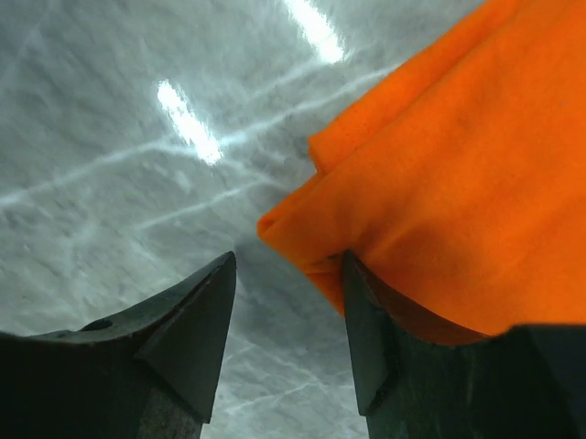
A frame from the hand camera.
Point (552, 237) — depth (m)? Round it. Digits only. 0.13
What's the length of the vector from point (552, 237) to the orange cloth at (458, 174) (m)? Round it. Digits only. 0.04
Estimate the distance between the camera and the orange cloth at (458, 174). Give it in m. Round it. Digits only. 0.13
I want the depth gap: how far behind point (197, 329) is point (54, 168) (m)? Round it. Digits only. 0.05
Find out if point (165, 130) is farther than 0.09m from the camera yep
